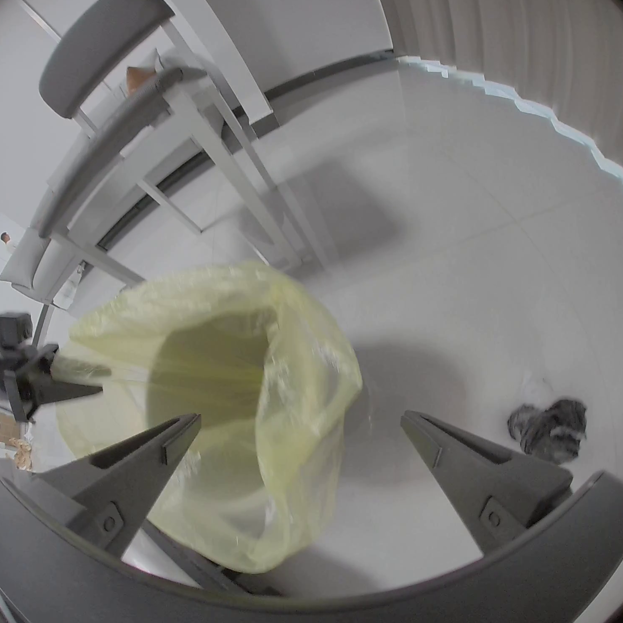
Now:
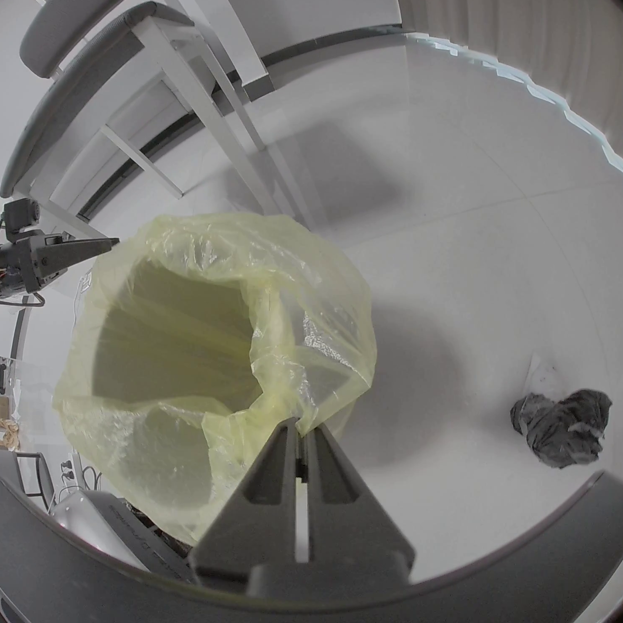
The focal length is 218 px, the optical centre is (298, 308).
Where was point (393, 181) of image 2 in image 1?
[395, 217]
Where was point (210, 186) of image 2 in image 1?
[227, 224]
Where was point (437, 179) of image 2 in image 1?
[434, 213]
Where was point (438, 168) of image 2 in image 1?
[435, 201]
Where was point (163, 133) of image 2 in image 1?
[176, 168]
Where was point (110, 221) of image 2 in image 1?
[128, 252]
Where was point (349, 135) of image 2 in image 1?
[352, 173]
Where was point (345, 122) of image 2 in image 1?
[347, 159]
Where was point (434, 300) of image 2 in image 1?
[435, 327]
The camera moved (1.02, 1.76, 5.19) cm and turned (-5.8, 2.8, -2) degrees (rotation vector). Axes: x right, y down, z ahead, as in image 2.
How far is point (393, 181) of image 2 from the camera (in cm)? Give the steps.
Same point in image 1: (395, 217)
Lens distortion: too large to triangulate
Depth ≈ 39.6 cm
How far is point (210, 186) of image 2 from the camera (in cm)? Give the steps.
Same point in image 1: (227, 224)
Lens distortion: too large to triangulate
Depth ≈ 62.0 cm
